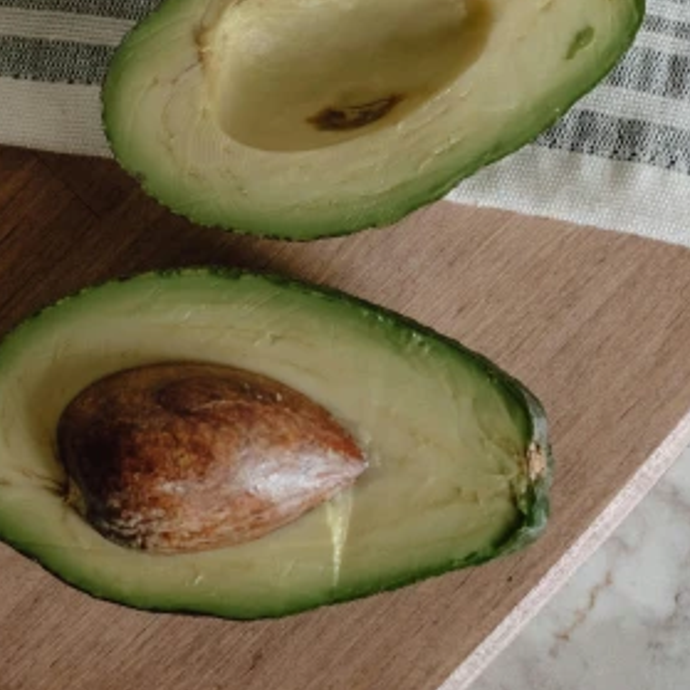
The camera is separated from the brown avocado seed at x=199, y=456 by 44.6 cm.
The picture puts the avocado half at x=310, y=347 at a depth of 45.9 cm.
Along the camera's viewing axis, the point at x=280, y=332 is 45.9 cm out.
